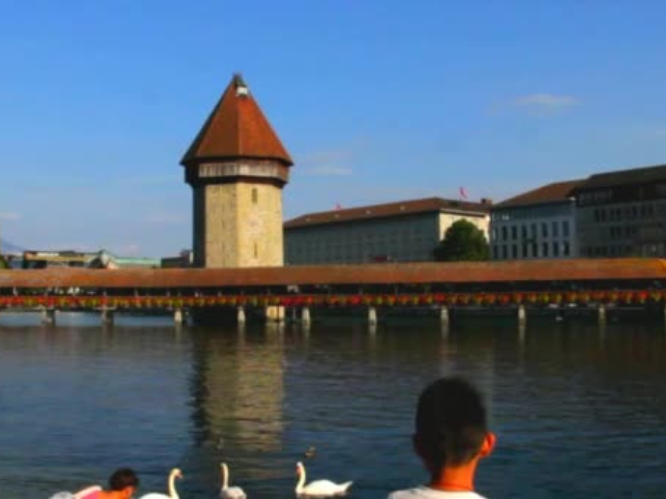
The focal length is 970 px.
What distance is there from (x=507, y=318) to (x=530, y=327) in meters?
16.9

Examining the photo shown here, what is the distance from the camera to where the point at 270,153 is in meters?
70.0

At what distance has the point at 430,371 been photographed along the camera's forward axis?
2717cm

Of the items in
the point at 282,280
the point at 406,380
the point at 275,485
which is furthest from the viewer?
the point at 282,280

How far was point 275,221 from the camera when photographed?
232 feet

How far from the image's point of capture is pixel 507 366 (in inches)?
1110

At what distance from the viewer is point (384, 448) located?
14.5 meters

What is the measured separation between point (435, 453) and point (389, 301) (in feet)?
188

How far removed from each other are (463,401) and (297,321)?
64149mm

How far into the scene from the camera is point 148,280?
6532 centimetres

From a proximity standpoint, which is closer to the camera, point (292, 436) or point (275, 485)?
point (275, 485)

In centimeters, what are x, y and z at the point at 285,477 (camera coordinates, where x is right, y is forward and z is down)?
(-62, 1265, 297)

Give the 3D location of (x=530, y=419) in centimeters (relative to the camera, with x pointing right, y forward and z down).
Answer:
(352, 1725, 303)

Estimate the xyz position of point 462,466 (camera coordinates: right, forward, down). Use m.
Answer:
(0.46, 3.44, 0.77)

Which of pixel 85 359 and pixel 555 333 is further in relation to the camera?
pixel 555 333

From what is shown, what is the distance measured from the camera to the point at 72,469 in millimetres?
13228

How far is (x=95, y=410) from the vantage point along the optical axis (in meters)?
19.1

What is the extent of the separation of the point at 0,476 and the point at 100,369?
52.2 ft

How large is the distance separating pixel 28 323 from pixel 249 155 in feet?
66.3

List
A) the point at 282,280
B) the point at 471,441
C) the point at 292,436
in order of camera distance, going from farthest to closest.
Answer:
the point at 282,280
the point at 292,436
the point at 471,441

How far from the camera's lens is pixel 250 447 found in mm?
14887

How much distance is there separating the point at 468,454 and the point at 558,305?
59650mm
